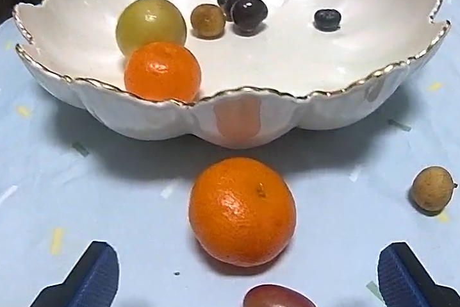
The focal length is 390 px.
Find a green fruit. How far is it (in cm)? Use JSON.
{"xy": [147, 19], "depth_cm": 23.1}
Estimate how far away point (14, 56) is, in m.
0.295
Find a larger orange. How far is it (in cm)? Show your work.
Position in the image: (239, 204)
Endpoints: (242, 157), (242, 266)
Apparent size = 266 - 157 = 109 px
Physical size ≈ 4.4 cm
Depth = focal length × physical size / apparent size = 390 × 4.4 / 109 = 15.7 cm
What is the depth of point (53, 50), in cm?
22.2
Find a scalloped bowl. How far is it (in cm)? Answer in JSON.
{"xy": [349, 59], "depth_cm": 26.3}
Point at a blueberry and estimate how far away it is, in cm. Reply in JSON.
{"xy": [250, 11], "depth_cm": 28.1}
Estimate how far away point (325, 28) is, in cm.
29.4
